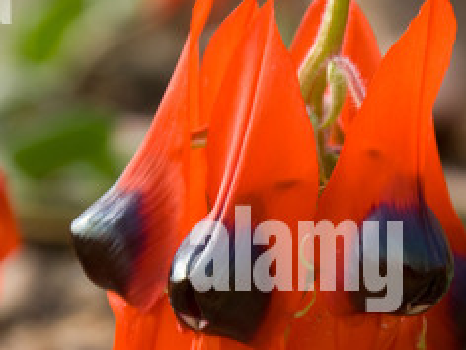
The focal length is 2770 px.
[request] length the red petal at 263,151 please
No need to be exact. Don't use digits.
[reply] four centimetres
